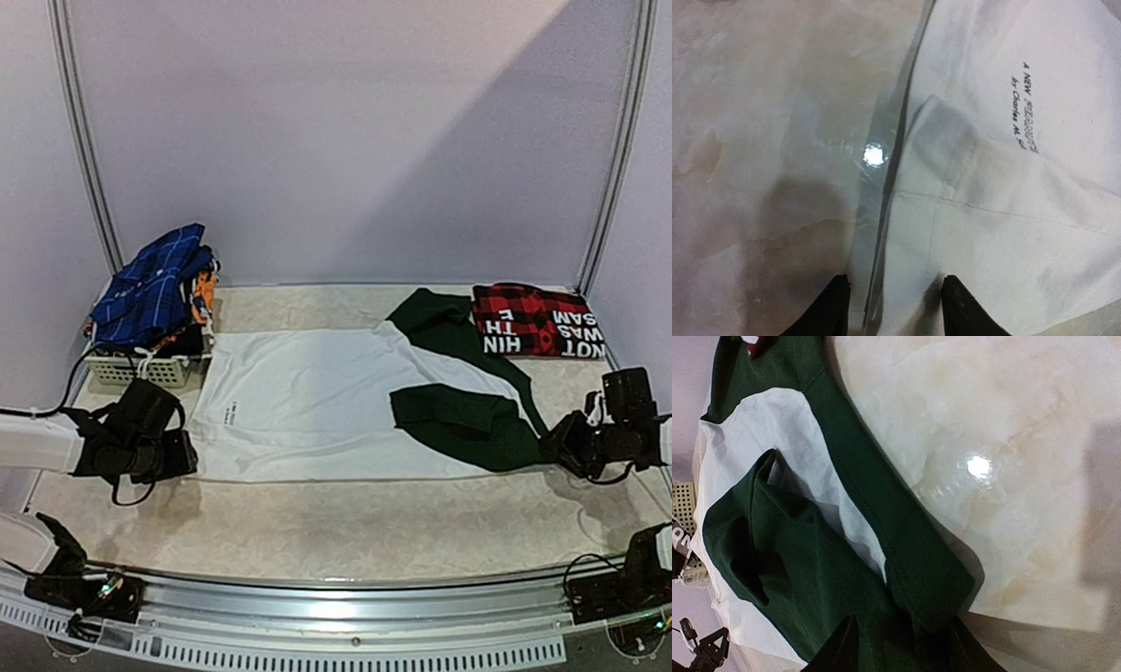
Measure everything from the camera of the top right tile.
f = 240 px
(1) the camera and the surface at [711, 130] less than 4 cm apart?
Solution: No
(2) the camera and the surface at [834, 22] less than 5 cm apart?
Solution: No
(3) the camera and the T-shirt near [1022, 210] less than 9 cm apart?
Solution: No
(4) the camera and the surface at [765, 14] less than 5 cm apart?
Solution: No
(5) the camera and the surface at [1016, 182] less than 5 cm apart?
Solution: No
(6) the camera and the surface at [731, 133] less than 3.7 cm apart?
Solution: No
